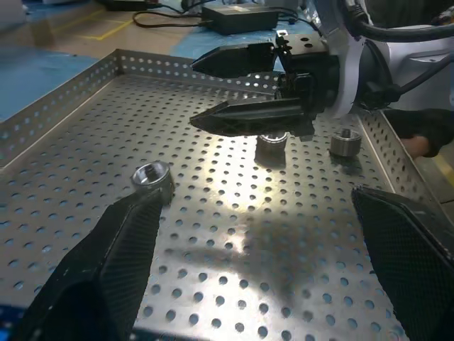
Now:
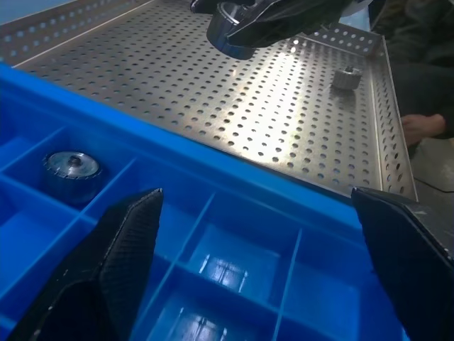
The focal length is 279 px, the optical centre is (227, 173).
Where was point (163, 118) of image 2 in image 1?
hidden
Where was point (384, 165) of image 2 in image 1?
hidden
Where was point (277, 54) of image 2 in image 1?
hidden
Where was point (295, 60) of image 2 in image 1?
hidden
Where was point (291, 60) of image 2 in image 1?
hidden
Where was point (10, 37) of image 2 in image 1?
out of view
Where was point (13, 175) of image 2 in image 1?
out of view
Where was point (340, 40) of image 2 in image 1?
hidden
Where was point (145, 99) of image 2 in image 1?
hidden
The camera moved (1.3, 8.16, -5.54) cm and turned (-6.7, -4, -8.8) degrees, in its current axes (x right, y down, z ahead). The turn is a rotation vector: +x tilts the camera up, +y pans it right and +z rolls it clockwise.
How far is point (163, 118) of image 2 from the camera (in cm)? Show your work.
Match in image 1: hidden, so can't triangulate
Estimated depth: about 28.5 cm
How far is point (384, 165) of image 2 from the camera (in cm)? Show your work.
Match in image 1: hidden, so can't triangulate
Estimated depth: about 28.3 cm
